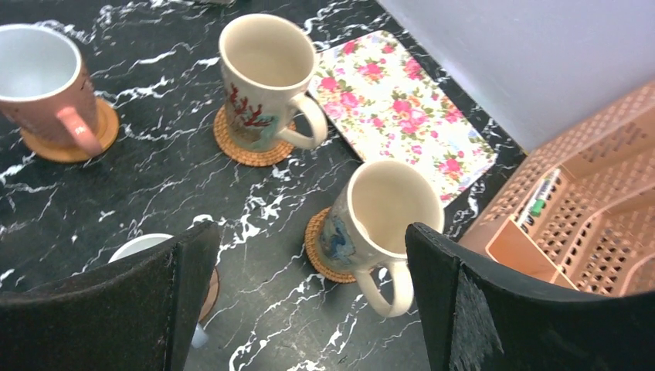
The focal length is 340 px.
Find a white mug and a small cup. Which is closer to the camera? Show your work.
White mug: pixel (388, 199), depth ≈ 33.8 cm
Small cup: pixel (66, 110), depth ≈ 29.2 cm
Comparison: 29.2 < 33.8
Closer to the camera: small cup
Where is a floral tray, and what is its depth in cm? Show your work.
Location: (389, 110)
Endpoints: (336, 47), (459, 193)
Size in the image = sqrt((459 - 336)^2 + (193 - 47)^2) = 191 px
Actual size ≈ 29.7 cm
Distance from the camera = focal length * actual size / size in the image = 340 * 29.7 / 191 = 52.9 cm
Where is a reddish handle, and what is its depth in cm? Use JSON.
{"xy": [80, 131], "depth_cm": 29.1}
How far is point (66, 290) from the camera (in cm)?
7.2
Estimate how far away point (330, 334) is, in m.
0.37
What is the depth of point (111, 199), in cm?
36.0
